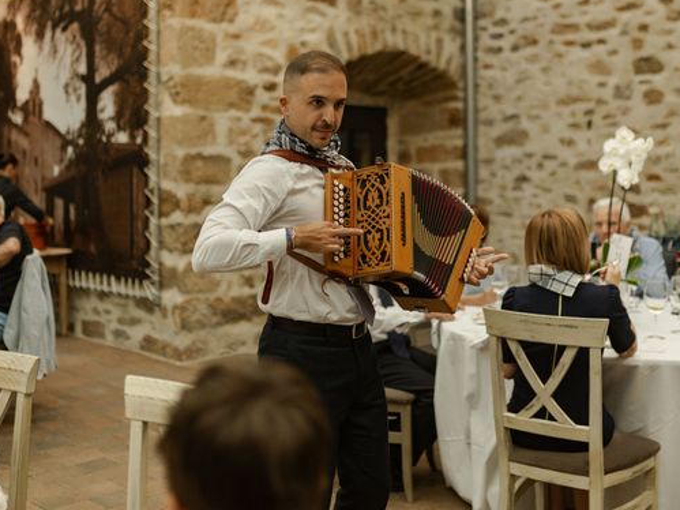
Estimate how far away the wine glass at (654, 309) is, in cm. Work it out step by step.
Edges: (658, 274), (657, 337)
True size ≈ 25.6 cm
Apparent size = sqrt((658 - 657)^2 + (337 - 274)^2) = 63 px
Focal length ≈ 890 px
Distance = focal length * true size / apparent size = 890 * 25.6 / 63 = 361.7 cm
